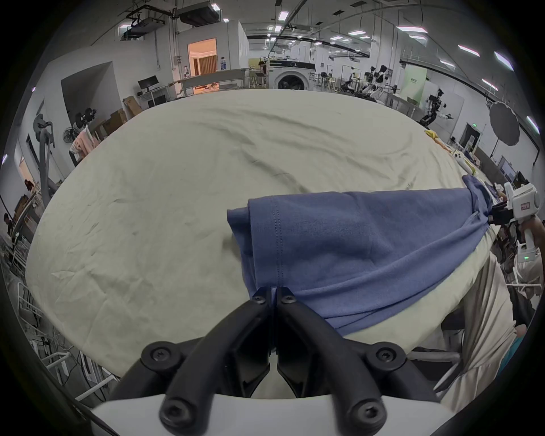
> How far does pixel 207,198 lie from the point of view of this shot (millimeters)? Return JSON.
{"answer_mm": 168}
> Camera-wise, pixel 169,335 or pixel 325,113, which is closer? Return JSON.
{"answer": "pixel 169,335"}
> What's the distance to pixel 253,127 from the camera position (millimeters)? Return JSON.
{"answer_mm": 288}
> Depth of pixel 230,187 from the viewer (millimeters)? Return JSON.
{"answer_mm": 180}
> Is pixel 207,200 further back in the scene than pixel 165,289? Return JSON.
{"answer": true}
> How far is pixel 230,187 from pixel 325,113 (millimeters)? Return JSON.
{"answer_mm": 401}
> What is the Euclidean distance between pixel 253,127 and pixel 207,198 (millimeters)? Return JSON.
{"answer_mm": 204}
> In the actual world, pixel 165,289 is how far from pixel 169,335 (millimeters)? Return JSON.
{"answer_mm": 39}
